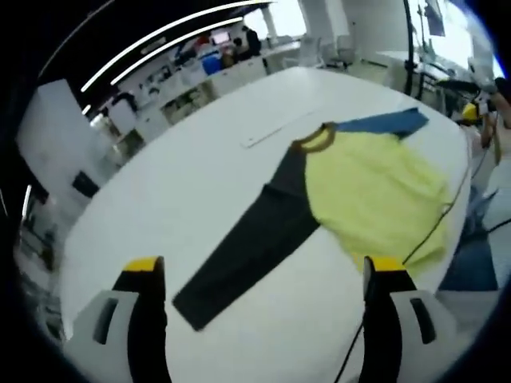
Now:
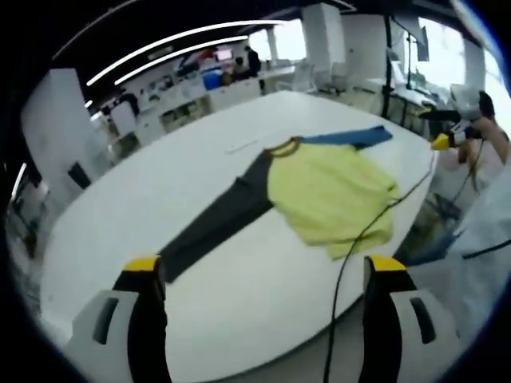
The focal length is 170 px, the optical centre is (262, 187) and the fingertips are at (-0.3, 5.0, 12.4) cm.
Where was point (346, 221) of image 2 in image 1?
[401, 236]
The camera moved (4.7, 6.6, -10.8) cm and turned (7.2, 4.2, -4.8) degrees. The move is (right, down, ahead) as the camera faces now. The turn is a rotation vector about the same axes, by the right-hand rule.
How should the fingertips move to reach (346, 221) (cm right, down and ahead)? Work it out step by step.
In image 1: (401, 236)
Lens distortion: too large to triangulate
Estimated depth ≈ 31.6 cm
Right of the camera ≈ 17.5 cm
Down from the camera ≈ 7.1 cm
From the fingertips = (right, down, depth) - fingertips = (17.5, 7.1, 31.6) - (-0.3, 5.0, 12.4) = (17.8, 2.1, 19.2) cm
Between the fingers? no
